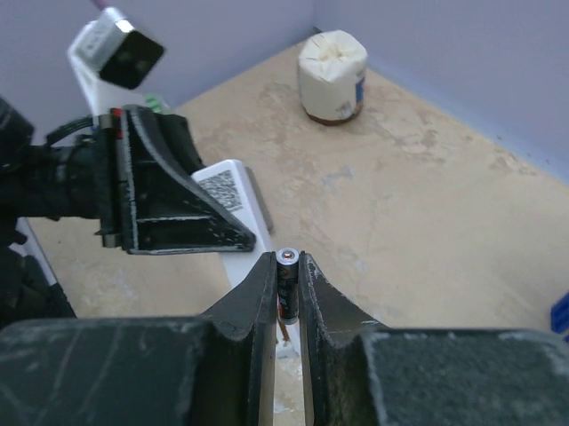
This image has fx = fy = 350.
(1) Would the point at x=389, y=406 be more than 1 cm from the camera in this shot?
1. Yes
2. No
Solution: 1. Yes
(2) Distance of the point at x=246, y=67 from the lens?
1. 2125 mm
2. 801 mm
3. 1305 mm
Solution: 2. 801 mm
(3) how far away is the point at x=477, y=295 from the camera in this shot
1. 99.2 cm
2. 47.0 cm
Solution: 2. 47.0 cm
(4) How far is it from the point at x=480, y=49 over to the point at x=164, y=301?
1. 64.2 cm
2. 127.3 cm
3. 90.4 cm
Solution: 1. 64.2 cm
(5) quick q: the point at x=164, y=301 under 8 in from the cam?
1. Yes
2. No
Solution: 2. No
